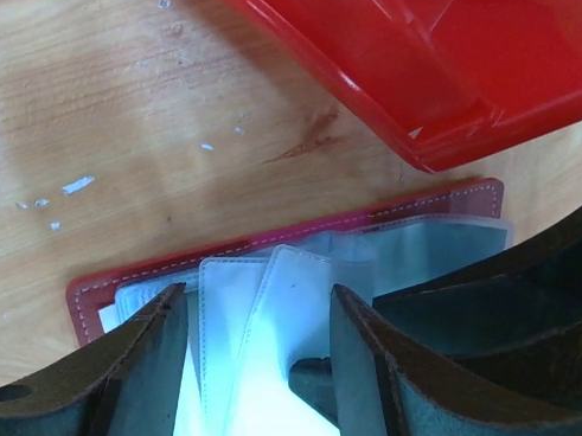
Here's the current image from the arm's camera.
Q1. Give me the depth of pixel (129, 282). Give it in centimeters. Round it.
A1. 15 centimeters

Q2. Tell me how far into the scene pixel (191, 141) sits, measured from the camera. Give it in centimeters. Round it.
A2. 15 centimeters

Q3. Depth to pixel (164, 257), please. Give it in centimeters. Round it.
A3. 16 centimeters

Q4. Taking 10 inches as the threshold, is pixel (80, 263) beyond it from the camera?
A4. no

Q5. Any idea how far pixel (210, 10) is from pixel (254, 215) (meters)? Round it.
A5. 0.06 meters

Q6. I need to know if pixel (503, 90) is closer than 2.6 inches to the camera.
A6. no

